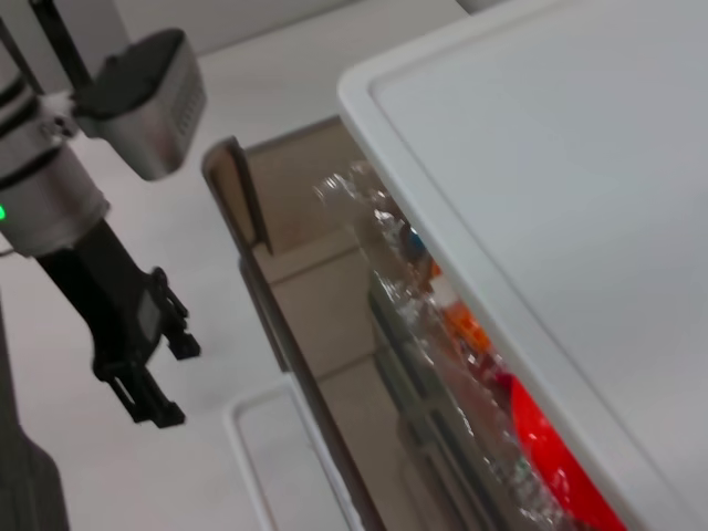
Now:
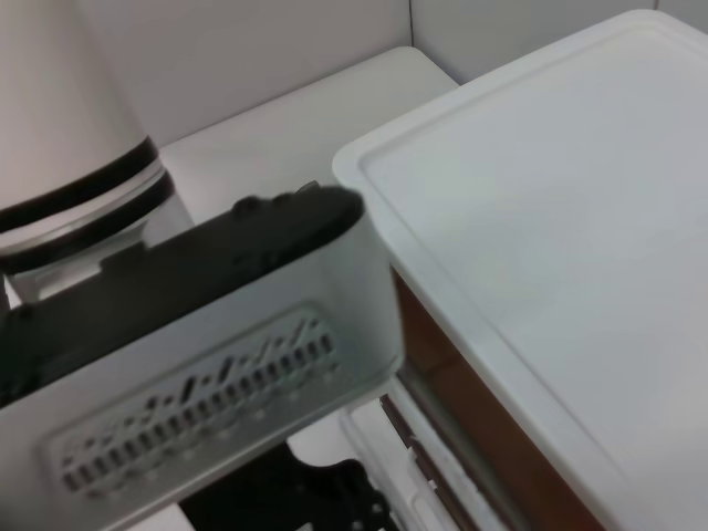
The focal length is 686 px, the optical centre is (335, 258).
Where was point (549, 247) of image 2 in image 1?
[580, 199]
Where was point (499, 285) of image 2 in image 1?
[520, 239]
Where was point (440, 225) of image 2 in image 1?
[458, 166]
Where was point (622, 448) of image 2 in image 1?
[649, 435]
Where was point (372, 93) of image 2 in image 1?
[389, 30]
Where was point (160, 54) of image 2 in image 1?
out of view
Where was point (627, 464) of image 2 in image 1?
[654, 453]
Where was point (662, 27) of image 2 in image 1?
out of view
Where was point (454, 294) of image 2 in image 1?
[467, 245]
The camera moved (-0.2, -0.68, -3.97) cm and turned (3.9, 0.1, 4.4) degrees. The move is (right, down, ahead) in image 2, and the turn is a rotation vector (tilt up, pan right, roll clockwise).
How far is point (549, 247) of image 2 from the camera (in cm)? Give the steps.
In image 1: (580, 199)
Lens distortion: small
With the camera's turn undone = (580, 199) rotated by (-3.9, -0.1, -4.4) degrees = (574, 227)
Shift in x = 574 - 549 = 25 px
Pixels from centre = 574 - 335 = 239 px
Depth = (focal length * move right - pixels from centre * move ahead) / shift = (686 * (-0.2) - 239 * (-3.97)) / 25 = (-137.2 - (-948.83)) / 25 = 811.63 / 25 = 32.5 cm
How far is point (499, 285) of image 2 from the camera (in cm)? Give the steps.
In image 1: (520, 239)
Lens distortion: small
With the camera's turn undone = (520, 239) rotated by (-3.9, -0.1, -4.4) degrees = (518, 272)
Shift in x = 518 - 499 = 19 px
Pixels from centre = 518 - 335 = 183 px
Depth = (focal length * move right - pixels from centre * move ahead) / shift = (686 * (-0.2) - 183 * (-3.97)) / 19 = (-137.2 - (-726.51)) / 19 = 589.31 / 19 = 31.0 cm
